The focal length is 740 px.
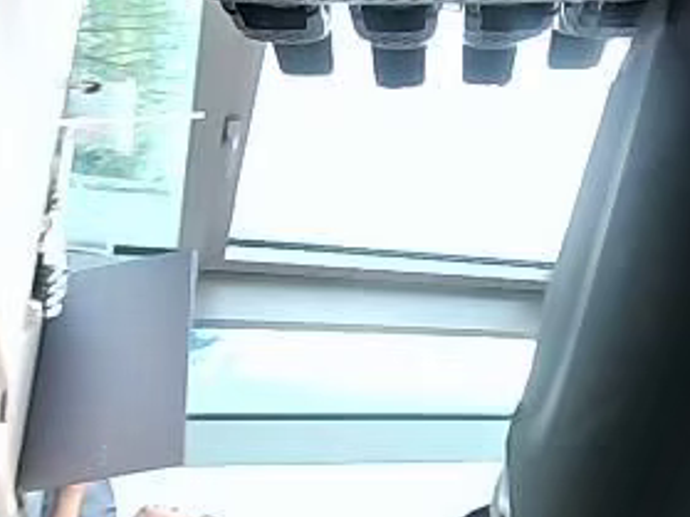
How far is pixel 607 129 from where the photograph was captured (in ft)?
0.185

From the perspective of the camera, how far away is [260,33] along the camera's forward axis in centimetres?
13.4

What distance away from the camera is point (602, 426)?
2.17 inches

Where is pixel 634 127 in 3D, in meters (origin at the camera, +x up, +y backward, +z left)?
(0.010, -0.051, -0.021)

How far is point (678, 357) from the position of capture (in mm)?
50

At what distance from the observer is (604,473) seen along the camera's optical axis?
0.182 ft

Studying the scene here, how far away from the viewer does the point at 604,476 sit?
5.5 cm

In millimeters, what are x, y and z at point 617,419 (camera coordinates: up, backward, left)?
(-12, -54, -20)

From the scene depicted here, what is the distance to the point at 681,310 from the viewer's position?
49 millimetres

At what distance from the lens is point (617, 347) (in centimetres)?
5.3

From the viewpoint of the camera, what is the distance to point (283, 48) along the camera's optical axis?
0.145 m
